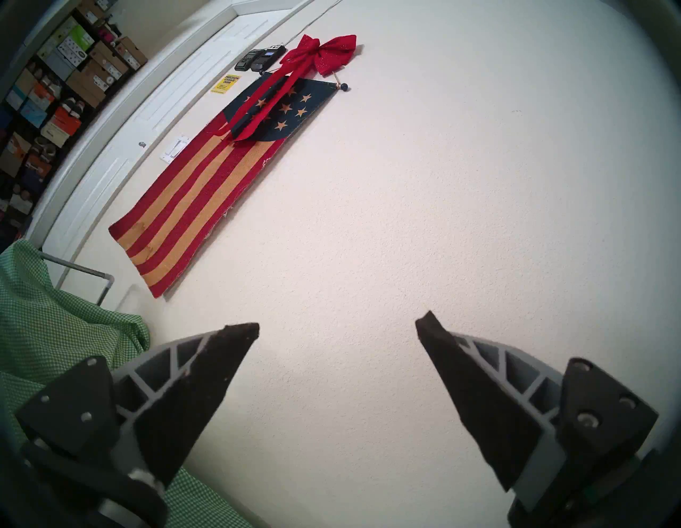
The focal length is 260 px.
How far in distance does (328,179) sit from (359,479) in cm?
55.2

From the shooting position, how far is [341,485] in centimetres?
34.3

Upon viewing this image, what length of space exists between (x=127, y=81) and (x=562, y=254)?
233.9cm

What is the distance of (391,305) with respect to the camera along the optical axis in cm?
42.5

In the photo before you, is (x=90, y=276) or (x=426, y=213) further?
(x=90, y=276)

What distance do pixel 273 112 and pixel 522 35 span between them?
788 mm

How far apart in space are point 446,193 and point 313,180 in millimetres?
281

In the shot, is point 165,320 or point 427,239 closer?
point 427,239

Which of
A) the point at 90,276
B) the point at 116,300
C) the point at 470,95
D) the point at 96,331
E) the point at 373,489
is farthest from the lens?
the point at 90,276

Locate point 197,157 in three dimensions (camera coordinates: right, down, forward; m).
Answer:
(-0.414, -0.301, 0.730)

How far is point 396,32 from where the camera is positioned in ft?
2.370

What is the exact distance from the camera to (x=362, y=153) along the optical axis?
22.24 inches

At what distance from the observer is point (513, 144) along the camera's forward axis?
0.470m

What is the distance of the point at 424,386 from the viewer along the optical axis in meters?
0.366

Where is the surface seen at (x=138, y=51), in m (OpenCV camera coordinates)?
(-1.337, -1.396, 1.344)

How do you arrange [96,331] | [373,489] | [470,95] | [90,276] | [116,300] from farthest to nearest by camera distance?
[90,276], [116,300], [470,95], [96,331], [373,489]

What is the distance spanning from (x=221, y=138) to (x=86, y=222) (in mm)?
897

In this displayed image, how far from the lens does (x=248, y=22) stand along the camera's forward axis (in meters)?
1.338

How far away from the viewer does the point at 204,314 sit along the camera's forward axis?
523 millimetres

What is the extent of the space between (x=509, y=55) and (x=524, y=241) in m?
0.565

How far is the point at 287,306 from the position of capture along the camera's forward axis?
478mm

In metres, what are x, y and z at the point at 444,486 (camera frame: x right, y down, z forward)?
(0.151, 0.321, 0.305)

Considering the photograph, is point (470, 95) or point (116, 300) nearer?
point (470, 95)
